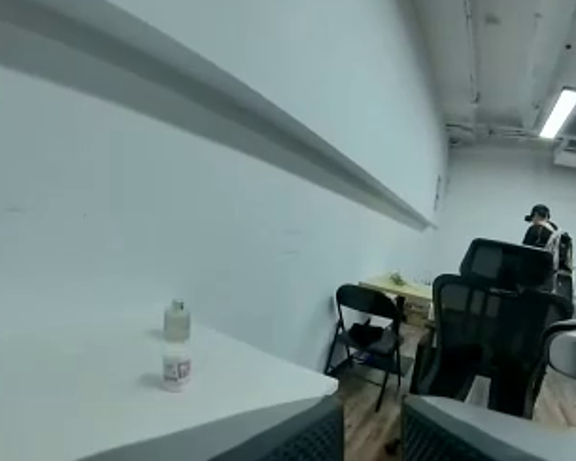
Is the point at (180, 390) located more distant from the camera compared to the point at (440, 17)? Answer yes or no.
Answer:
No
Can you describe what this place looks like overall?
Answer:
It is a plain indoor workspace with white walls, a wood-look floor and a bright ceiling light. A white table with a couple of small items on it is in the foreground, with black chairs and a light-coloured table beyond it. Someone in dark clothing and a cap is at the far right.
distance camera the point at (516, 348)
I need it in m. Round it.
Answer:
Around 0.8 m
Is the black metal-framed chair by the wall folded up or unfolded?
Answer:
The chair is unfolded and standing on the floor.
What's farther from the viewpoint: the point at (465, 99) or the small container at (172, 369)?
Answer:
The point at (465, 99)
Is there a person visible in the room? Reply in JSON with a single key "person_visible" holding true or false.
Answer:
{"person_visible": true}
